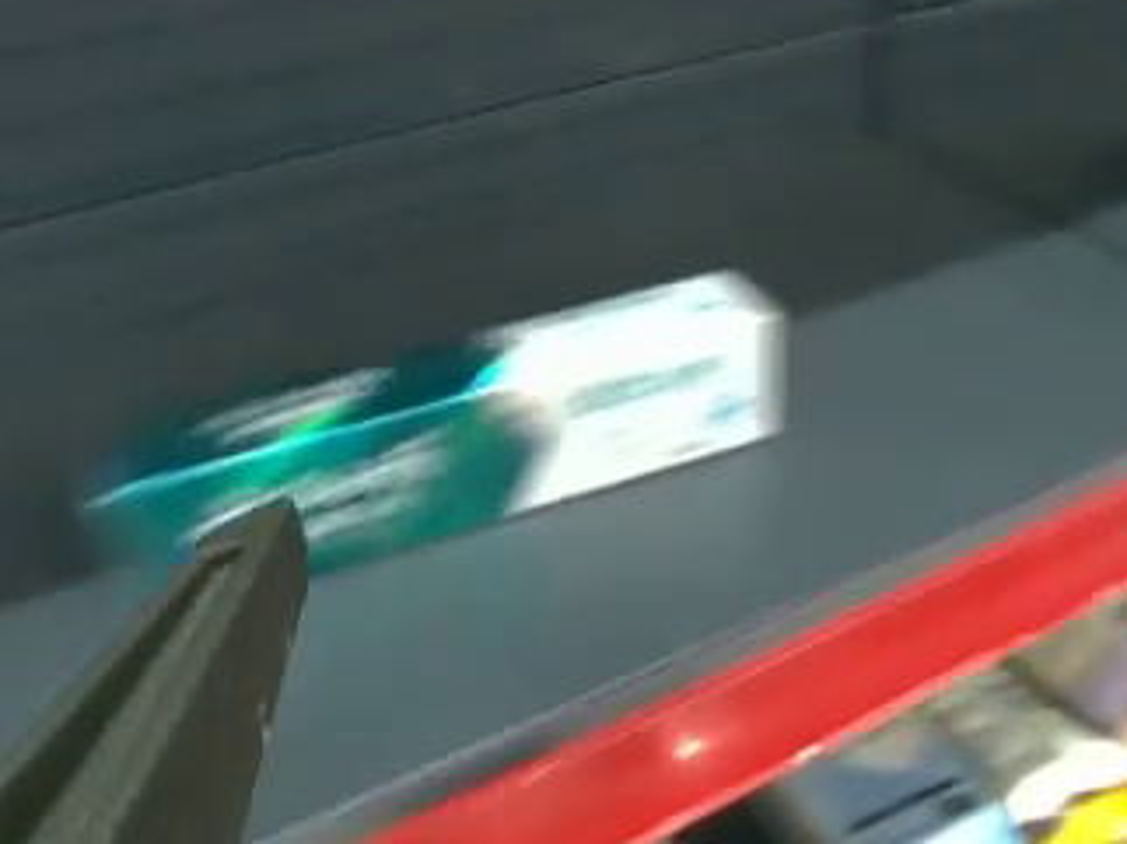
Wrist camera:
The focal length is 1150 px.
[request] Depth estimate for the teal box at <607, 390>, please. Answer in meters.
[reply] ~0.39 m
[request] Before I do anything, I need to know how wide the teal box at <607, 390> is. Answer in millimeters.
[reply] ~60 mm
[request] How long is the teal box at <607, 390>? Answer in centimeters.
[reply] ~22 cm
